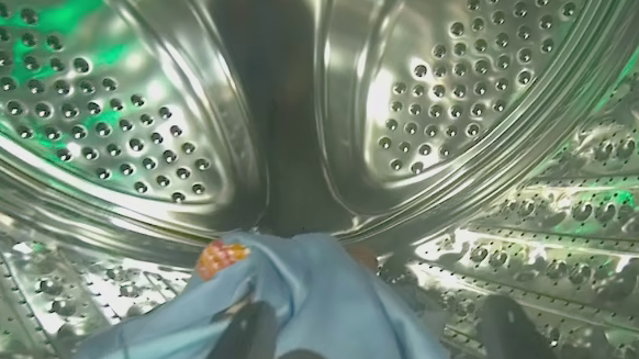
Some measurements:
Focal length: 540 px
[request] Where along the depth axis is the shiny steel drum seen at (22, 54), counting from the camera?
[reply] 36.2cm
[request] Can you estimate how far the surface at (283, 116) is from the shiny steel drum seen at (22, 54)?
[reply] 16.0cm
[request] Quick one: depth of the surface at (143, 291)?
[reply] 37.9cm
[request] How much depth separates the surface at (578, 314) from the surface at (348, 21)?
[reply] 6.6cm
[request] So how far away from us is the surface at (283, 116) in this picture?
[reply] 38.0cm
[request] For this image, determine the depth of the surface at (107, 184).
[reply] 40.8cm
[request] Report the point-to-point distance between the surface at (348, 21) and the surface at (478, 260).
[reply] 17.9cm
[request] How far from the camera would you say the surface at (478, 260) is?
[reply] 36.3cm
